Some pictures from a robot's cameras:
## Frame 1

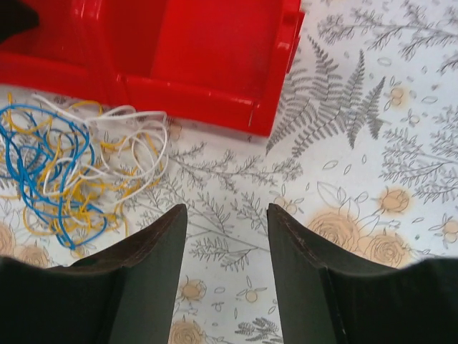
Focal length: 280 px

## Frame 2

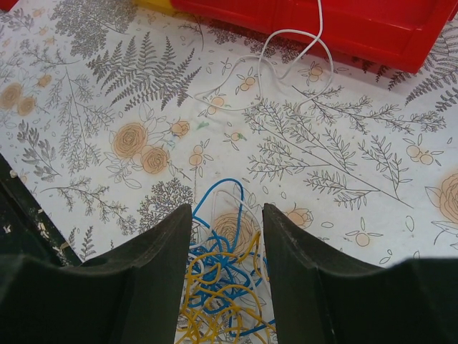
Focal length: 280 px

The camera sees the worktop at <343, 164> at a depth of 22 cm.
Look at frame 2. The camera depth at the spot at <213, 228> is 23 cm.
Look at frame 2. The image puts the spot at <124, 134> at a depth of 29 cm.
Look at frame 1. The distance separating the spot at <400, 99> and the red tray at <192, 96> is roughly 16 cm.
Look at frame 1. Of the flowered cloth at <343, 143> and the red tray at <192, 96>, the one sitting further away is the flowered cloth.
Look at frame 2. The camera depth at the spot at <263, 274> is 21 cm.
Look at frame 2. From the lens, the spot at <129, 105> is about 30 cm away.
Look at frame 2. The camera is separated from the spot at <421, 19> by 24 cm.
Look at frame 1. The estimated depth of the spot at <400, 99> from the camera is 22 cm.
